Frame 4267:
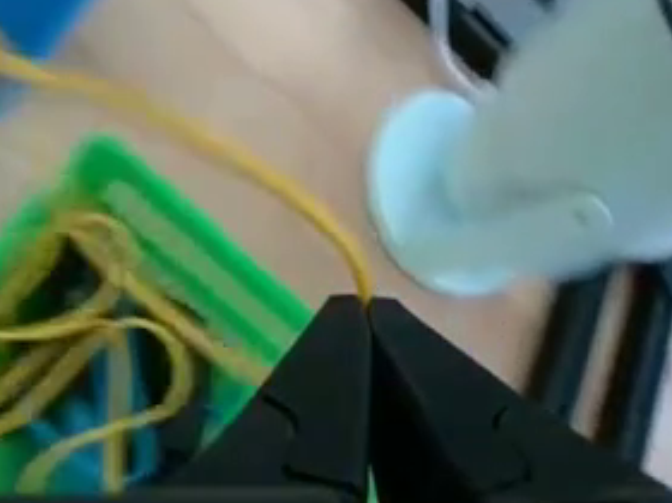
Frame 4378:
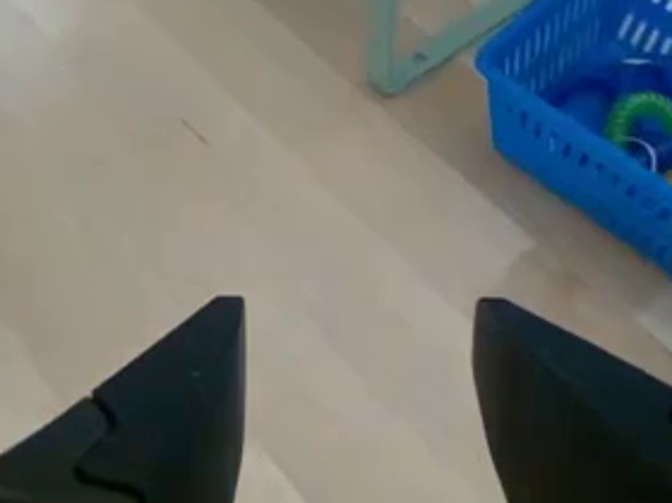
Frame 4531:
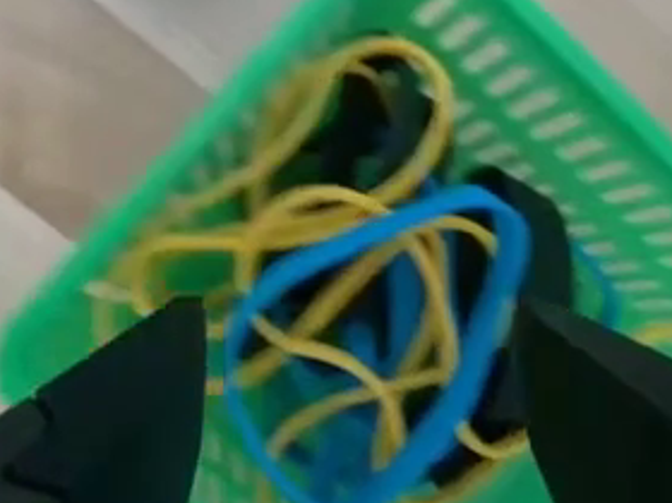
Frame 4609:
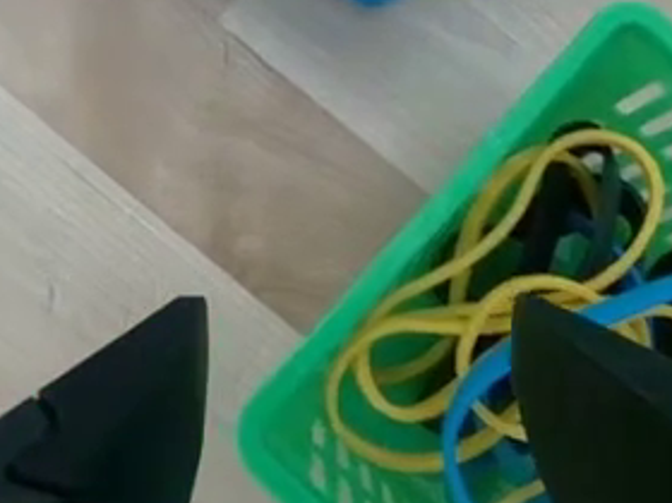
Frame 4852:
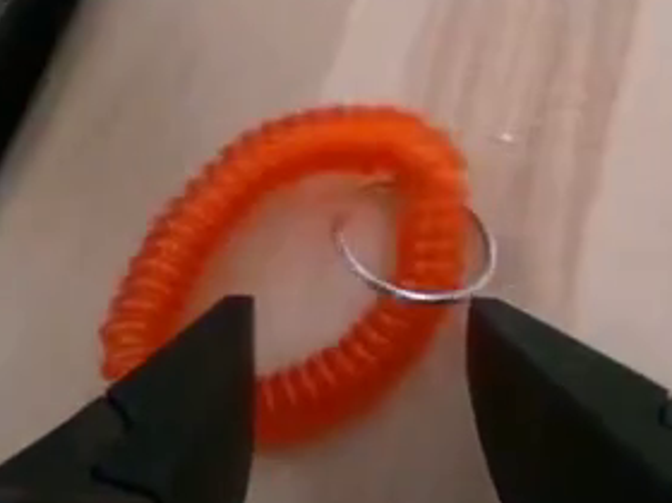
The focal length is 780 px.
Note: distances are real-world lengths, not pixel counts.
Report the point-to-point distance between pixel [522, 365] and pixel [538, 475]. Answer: 1.2 centimeters
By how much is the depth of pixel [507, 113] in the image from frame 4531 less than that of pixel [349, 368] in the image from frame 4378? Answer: 13.3 centimeters
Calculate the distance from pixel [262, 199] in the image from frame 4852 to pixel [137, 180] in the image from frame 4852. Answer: 2.3 centimeters
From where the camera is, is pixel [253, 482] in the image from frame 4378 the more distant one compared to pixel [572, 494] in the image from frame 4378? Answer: Yes
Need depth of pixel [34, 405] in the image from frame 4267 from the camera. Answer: 22.4 centimeters
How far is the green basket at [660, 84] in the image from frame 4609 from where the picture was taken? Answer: 15.6 centimeters
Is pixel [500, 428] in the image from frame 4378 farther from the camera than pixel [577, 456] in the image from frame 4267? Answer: Yes
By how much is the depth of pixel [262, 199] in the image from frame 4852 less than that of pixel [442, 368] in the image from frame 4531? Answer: 3.6 centimeters
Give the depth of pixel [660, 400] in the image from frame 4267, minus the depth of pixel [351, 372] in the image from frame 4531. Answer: 28.9 centimeters
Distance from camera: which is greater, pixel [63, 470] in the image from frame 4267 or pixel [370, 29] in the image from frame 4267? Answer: Pixel [370, 29] in the image from frame 4267
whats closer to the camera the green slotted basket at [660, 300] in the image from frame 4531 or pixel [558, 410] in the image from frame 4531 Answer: Pixel [558, 410] in the image from frame 4531
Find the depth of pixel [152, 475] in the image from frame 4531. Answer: 7.7 centimeters
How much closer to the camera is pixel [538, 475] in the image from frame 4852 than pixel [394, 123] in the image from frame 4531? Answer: 6.3 centimeters
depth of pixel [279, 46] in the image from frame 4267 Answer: 35.8 centimeters
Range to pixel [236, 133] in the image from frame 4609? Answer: 19.5 centimeters
